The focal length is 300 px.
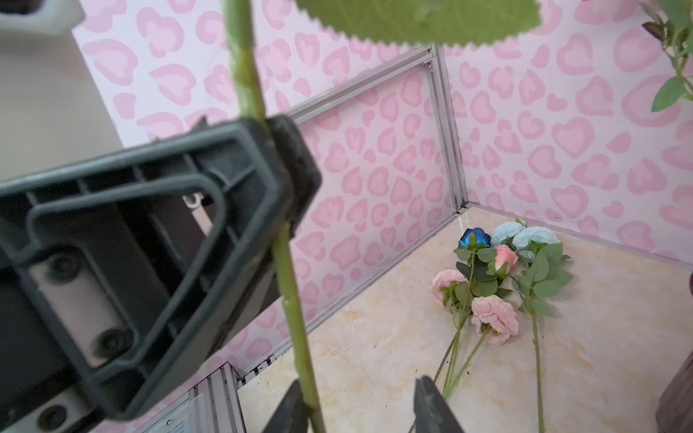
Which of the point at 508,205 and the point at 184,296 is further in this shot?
the point at 508,205

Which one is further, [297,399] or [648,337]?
[648,337]

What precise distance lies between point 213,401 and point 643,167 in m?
0.87

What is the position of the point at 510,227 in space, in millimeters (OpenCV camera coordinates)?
(343, 22, 612)

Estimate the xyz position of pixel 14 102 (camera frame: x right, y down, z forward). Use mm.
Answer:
(-101, -33, 96)

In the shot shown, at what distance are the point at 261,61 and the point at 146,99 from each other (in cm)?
20.1

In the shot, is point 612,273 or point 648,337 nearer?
point 648,337

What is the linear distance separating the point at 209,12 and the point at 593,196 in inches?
30.24

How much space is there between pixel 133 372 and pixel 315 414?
0.05 meters

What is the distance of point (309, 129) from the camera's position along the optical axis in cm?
64.4

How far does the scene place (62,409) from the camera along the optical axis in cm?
8.3

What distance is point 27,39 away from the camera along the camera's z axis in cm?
9.9

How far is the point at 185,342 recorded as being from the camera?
6.9cm

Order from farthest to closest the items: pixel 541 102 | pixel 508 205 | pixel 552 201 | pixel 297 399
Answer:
pixel 508 205 → pixel 552 201 → pixel 541 102 → pixel 297 399

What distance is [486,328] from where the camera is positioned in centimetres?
49.5

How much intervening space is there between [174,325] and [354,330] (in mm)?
585

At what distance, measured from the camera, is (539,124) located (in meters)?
0.59

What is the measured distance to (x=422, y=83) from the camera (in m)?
0.74

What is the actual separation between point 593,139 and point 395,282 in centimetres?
45.9

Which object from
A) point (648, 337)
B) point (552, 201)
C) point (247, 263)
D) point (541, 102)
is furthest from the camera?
point (552, 201)

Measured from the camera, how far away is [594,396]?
1.222 feet

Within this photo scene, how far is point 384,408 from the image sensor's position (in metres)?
0.47

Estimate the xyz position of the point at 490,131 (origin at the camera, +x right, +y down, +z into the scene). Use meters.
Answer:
(0.344, -0.188, 0.703)
